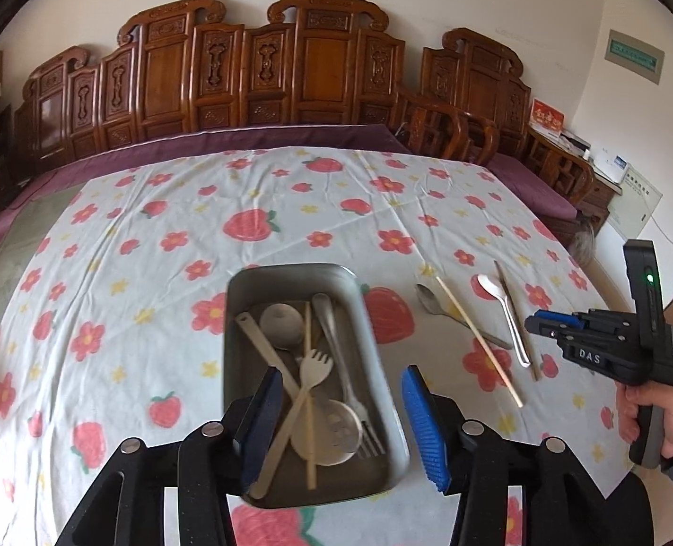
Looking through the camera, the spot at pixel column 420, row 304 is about 332 mm away.
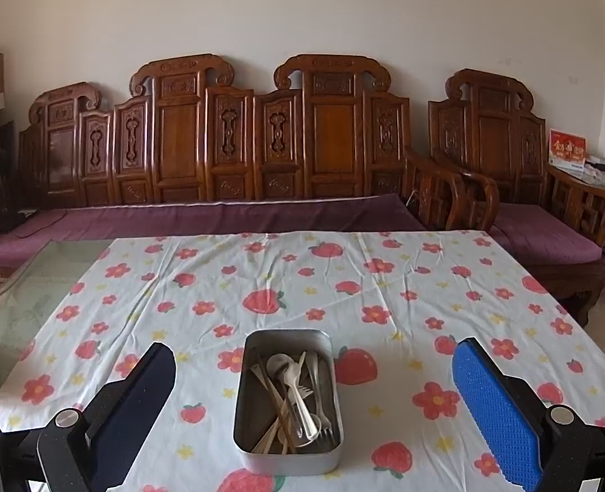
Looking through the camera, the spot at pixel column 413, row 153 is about 1420 mm away.
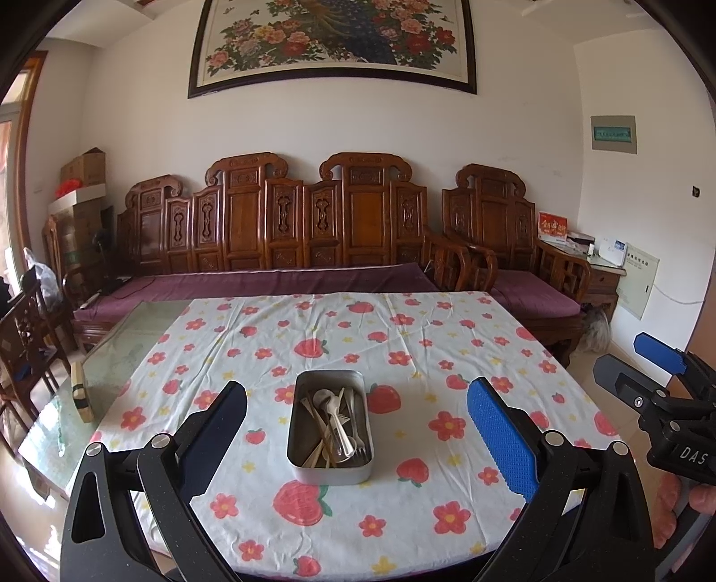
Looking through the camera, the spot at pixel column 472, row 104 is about 1270 mm away.
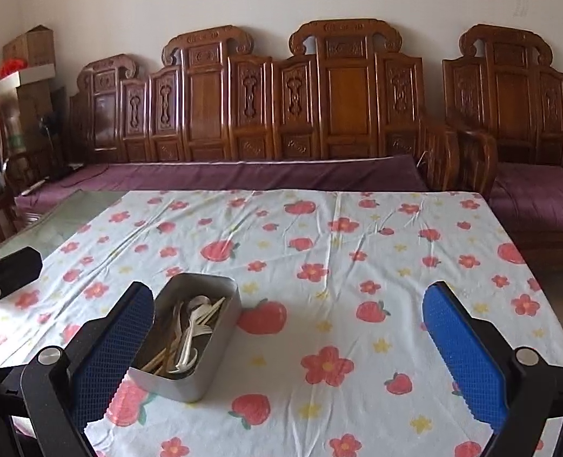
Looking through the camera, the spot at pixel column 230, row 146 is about 1583 mm away.
